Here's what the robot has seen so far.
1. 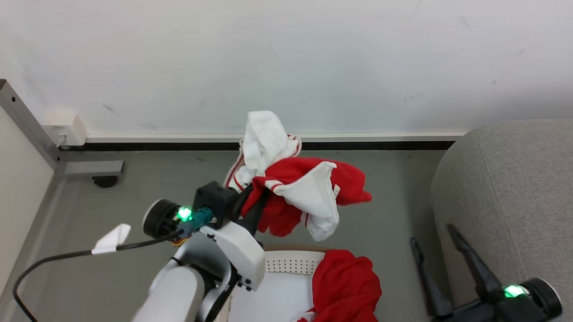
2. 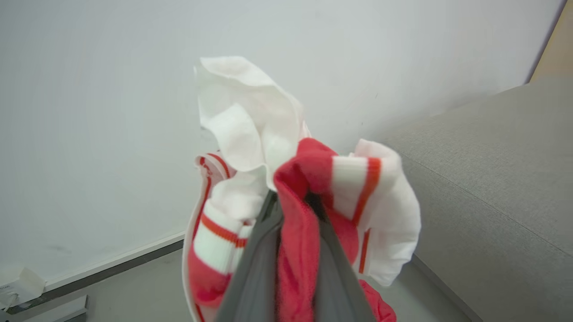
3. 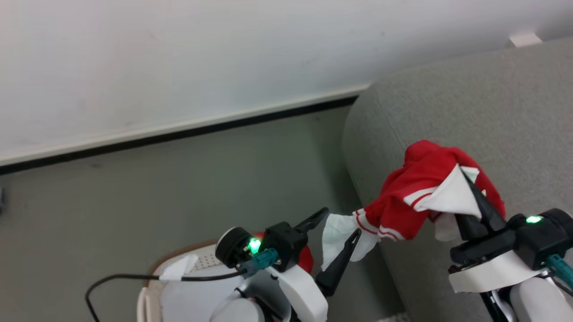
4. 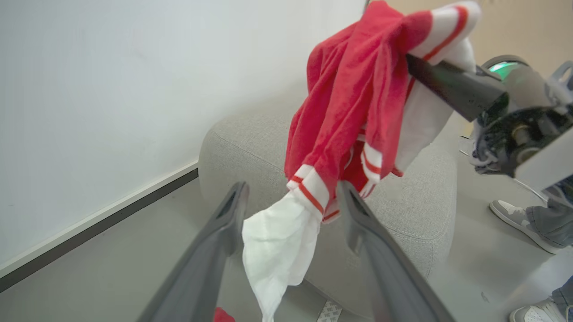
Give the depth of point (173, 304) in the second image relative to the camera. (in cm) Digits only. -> 61.1
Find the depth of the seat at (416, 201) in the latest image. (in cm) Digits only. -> 37.5
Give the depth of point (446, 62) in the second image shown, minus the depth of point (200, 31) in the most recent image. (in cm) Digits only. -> 25.7
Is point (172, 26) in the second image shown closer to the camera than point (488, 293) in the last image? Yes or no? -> yes
